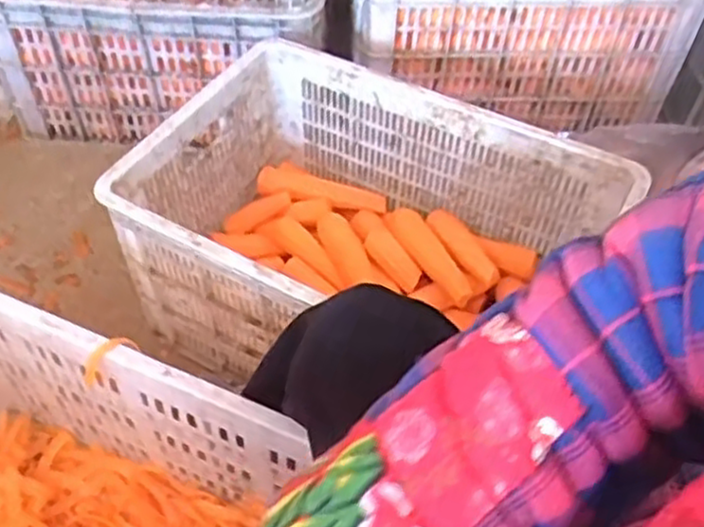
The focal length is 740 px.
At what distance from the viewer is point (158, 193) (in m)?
0.899

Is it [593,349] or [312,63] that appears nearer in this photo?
[593,349]

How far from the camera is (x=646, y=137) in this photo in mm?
1007

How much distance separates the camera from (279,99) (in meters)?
1.045

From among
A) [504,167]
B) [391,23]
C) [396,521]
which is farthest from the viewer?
[391,23]

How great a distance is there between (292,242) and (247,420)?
409mm

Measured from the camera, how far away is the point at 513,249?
0.999m

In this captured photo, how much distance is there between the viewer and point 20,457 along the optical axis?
86.3 cm

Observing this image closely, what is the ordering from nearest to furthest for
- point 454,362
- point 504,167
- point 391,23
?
point 454,362 < point 504,167 < point 391,23

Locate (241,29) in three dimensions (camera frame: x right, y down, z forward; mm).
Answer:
(-159, -333, 1065)

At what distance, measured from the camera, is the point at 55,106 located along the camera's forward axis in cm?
120.0

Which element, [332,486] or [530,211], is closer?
[332,486]

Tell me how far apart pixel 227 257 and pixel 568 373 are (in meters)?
0.502

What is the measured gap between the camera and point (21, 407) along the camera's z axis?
869 millimetres

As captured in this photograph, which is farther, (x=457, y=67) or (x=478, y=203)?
(x=457, y=67)

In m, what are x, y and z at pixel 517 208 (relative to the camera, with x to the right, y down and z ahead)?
(0.214, -0.070, 0.969)

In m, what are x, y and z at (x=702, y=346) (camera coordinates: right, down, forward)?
(0.126, 0.030, 0.269)

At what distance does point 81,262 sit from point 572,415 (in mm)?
935

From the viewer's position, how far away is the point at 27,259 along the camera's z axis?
1081 mm

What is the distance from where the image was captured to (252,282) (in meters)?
0.748

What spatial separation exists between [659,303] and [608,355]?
1.10 inches

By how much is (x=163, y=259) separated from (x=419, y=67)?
1.707 feet

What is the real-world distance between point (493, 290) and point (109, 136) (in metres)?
0.697
